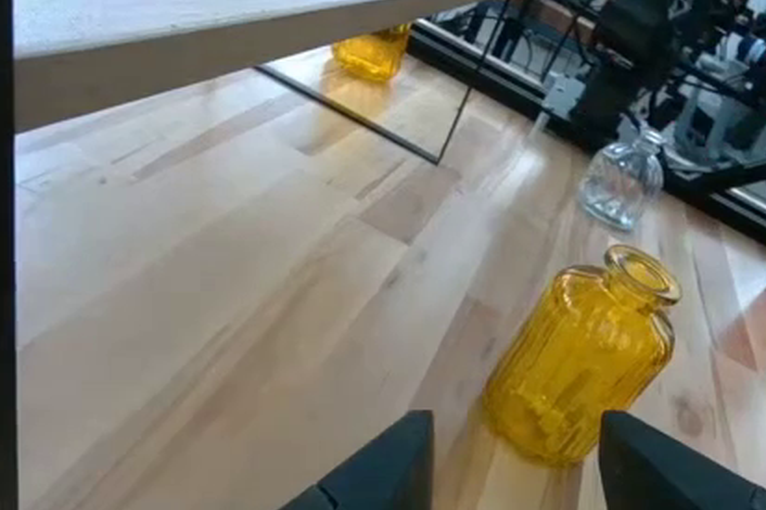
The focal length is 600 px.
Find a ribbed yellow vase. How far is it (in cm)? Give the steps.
Pixel: (587, 357)
Edges: (506, 439), (661, 262)
Size in pixels = √((661 - 506)² + (439 - 262)²) = 235 px
Physical size ≈ 10.5 cm
Depth = focal length × physical size / size in pixels = 600 × 10.5 / 235 = 26.8 cm
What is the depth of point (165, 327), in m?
0.247
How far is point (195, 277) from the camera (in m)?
0.275
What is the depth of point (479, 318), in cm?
34.6
